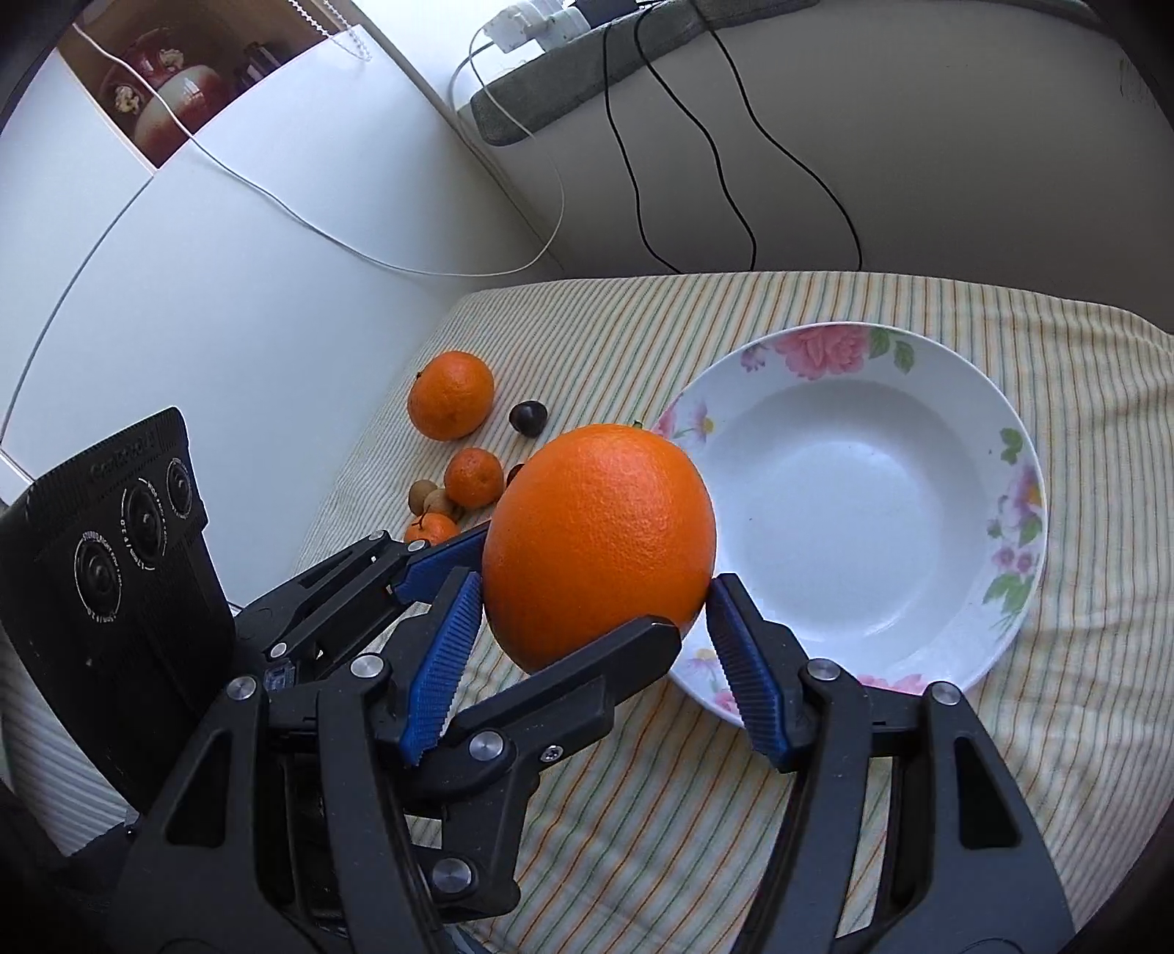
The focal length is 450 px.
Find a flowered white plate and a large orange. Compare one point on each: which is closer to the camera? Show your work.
Flowered white plate: pixel (874, 481), depth ≈ 16.4 cm
Large orange: pixel (601, 531), depth ≈ 10.2 cm
Comparison: 10.2 < 16.4
Closer to the camera: large orange
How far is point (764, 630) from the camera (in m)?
0.088
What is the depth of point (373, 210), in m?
0.405
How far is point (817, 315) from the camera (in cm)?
22.7
